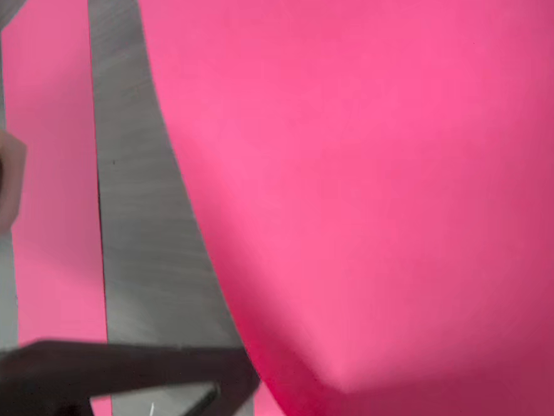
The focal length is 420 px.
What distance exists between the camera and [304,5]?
94mm

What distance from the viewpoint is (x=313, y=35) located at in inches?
3.65

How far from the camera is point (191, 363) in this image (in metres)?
0.141

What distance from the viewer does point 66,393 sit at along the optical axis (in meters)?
0.124

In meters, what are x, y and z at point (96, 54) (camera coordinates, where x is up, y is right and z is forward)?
(0.083, -0.104, 0.261)

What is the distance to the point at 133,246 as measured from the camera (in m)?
0.235

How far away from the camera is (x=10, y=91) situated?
40.8 cm

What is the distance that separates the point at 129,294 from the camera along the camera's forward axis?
0.242 metres

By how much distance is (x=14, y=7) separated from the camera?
389mm

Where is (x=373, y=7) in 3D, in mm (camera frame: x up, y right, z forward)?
(37, 19, 83)

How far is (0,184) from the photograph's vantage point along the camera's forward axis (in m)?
0.146
